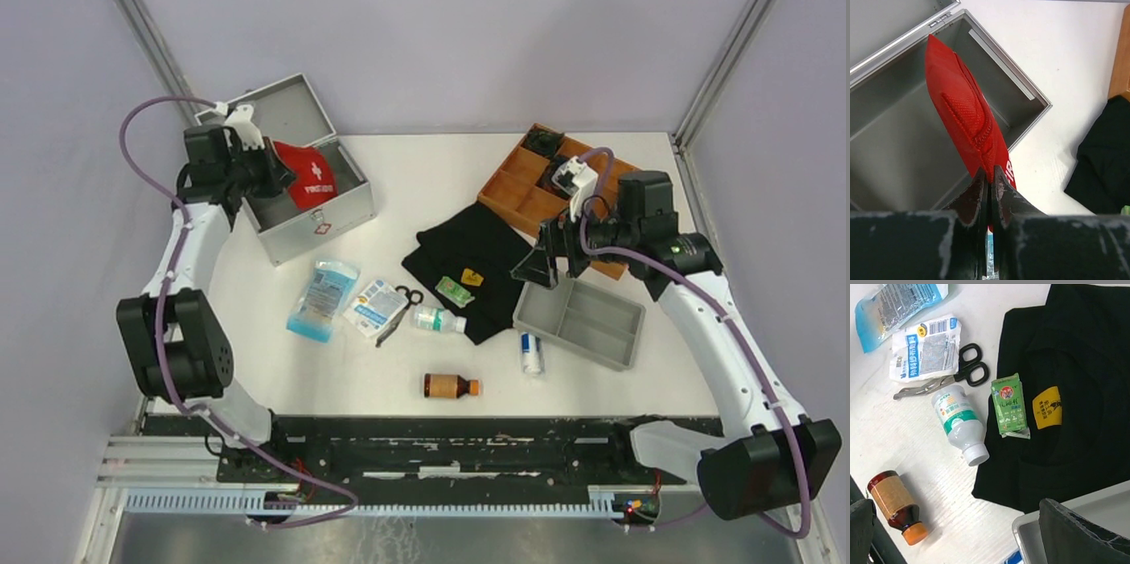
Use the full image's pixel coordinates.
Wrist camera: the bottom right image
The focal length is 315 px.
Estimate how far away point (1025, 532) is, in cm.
31.3
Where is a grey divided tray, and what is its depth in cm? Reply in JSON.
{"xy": [1089, 508], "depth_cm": 30.9}
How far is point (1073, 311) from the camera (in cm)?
35.0
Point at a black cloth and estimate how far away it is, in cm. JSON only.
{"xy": [1105, 380], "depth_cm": 33.1}
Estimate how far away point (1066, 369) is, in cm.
34.2
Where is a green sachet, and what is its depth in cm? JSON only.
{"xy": [1008, 405], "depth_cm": 35.8}
